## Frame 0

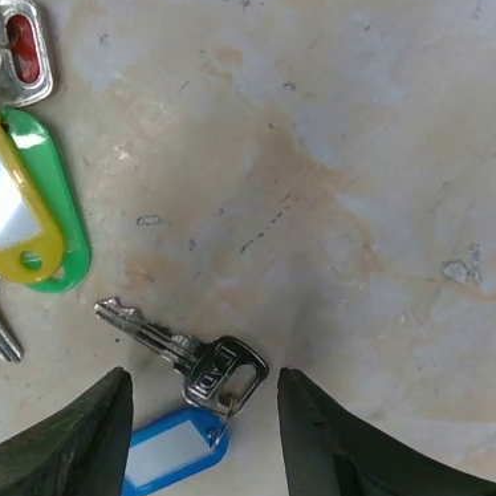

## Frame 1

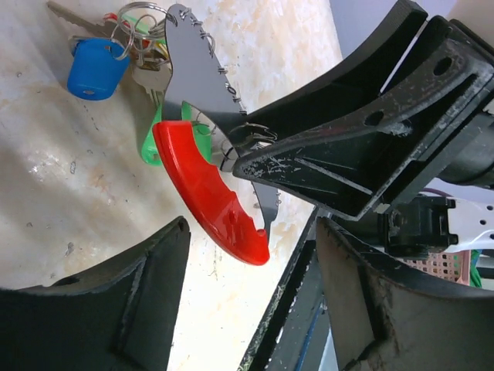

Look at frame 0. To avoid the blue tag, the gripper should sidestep right.
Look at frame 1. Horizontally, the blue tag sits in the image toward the left.
